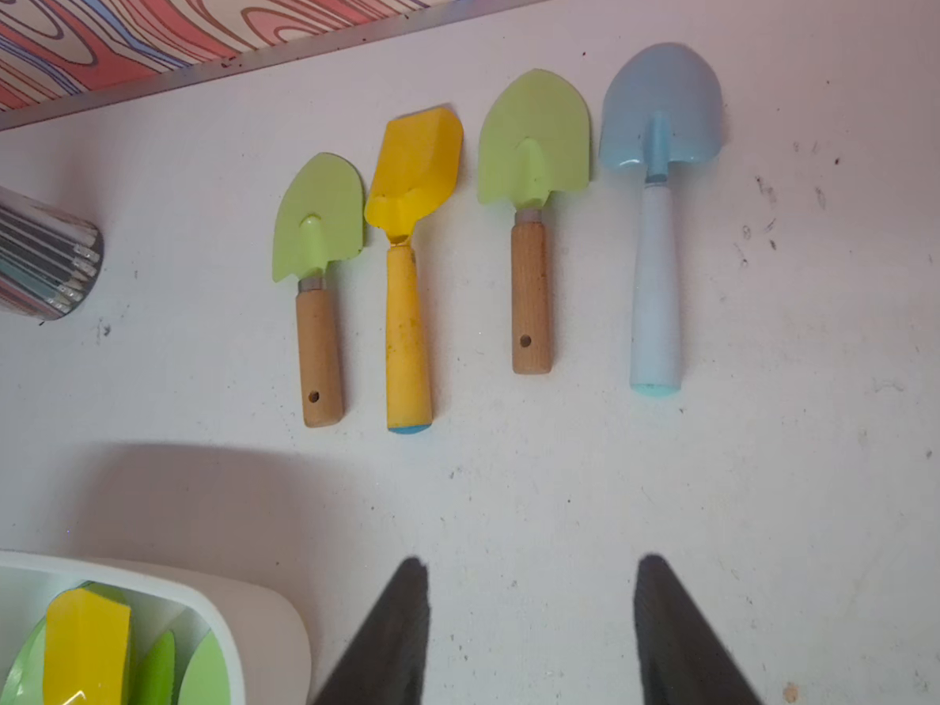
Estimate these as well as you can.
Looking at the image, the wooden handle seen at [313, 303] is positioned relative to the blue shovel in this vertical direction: down.
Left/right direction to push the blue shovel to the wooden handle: left.
